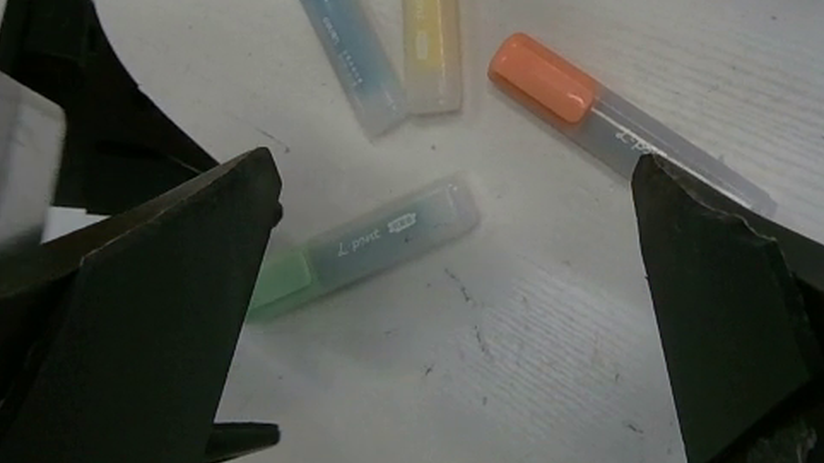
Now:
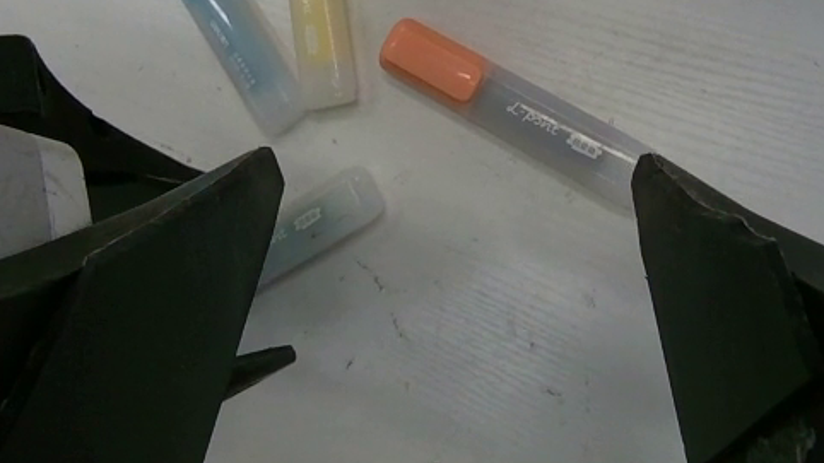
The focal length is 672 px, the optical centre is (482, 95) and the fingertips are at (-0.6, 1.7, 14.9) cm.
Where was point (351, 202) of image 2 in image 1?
[446, 210]
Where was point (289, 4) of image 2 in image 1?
[402, 7]
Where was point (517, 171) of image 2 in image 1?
[617, 199]
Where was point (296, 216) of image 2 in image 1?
[391, 218]
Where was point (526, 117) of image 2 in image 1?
[635, 146]
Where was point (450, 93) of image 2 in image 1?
[558, 113]
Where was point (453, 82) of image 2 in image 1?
[562, 103]
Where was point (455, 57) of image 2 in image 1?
[566, 77]
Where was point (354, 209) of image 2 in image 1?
[449, 217]
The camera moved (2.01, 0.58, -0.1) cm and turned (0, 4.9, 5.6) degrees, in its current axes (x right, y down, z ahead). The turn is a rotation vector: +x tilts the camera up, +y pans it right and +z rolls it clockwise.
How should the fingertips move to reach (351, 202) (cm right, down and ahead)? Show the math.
In image 1: (446, 210)
Lens distortion: small
With the camera's turn undone = (446, 210) rotated by (0, -4.9, -5.6) degrees = (400, 217)
Disparity in x = 400 - 351 = 49 px
Pixels from centre = 400 - 482 = -82 px
Depth = (focal length * move right - pixels from centre * move ahead) / disparity = (672 * 2.01 - (-82) * (-0.1)) / 49 = (1350.72 - 8.2) / 49 = 1342.52 / 49 = 27.4 cm
Right of the camera = (x - centre x) * depth / focal length = (351 - 482) * 27.4 / 672 = -5.3 cm
Down from the camera = (y - centre y) * depth / focal length = (202 - 95) * 27.4 / 672 = 4.4 cm
Offset = (right, down, depth) - fingertips = (-5.3, 4.4, 27.4) - (-0.6, 1.7, 14.9) = (-4.7, 2.7, 12.5) cm
Between the fingers? no
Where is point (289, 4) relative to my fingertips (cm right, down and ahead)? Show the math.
In image 1: (402, 7)
Lens distortion: small
With the camera's turn undone = (402, 7) rotated by (0, -4.9, -5.6) degrees = (335, 17)
Disparity in x = 335 - 289 = 46 px
Pixels from centre = 335 - 482 = -147 px
Depth = (focal length * move right - pixels from centre * move ahead) / disparity = (672 * 2.01 - (-147) * (-0.1)) / 46 = (1350.72 - 14.7) / 46 = 1336.02 / 46 = 29.0 cm
Right of the camera = (x - centre x) * depth / focal length = (289 - 482) * 29.0 / 672 = -8.3 cm
Down from the camera = (y - centre y) * depth / focal length = (4 - 95) * 29.0 / 672 = -3.9 cm
Offset = (right, down, depth) - fingertips = (-8.3, -3.9, 29.0) - (-0.6, 1.7, 14.9) = (-7.7, -5.6, 14.1) cm
Between the fingers? no
